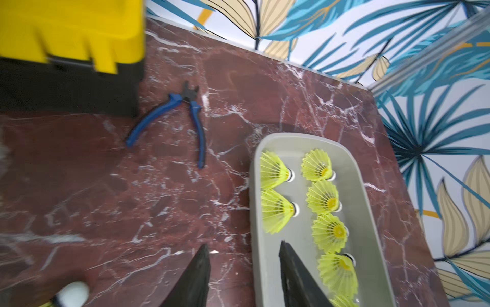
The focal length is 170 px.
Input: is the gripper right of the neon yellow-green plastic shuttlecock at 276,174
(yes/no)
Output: no
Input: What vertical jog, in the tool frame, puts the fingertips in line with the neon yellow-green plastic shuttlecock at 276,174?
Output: 0.072 metres down
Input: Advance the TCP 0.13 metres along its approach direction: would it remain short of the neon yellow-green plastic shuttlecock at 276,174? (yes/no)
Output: yes
